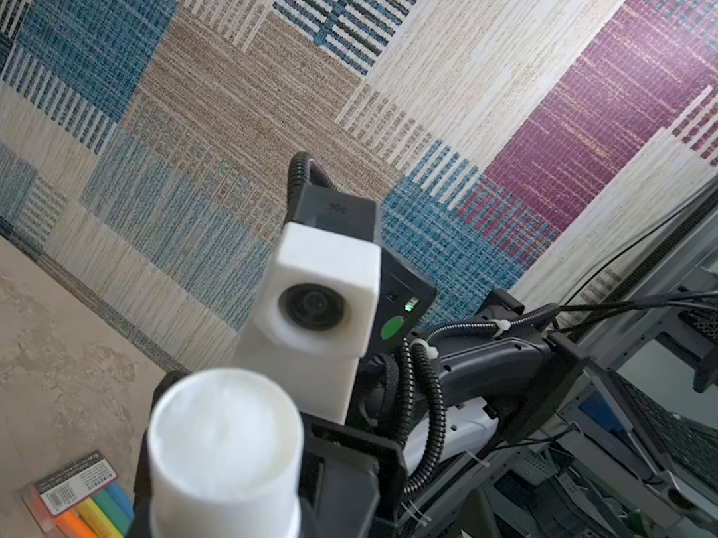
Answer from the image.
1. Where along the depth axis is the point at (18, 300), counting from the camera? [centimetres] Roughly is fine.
Roughly 51 cm
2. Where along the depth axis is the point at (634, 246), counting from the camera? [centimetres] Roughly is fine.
Roughly 72 cm
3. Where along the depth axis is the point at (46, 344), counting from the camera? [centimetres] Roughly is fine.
Roughly 50 cm
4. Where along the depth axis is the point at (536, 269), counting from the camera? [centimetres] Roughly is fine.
Roughly 71 cm
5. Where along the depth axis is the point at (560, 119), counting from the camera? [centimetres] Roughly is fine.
Roughly 67 cm
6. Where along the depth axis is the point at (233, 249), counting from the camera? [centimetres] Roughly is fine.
Roughly 68 cm
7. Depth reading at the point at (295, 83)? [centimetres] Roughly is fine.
Roughly 63 cm
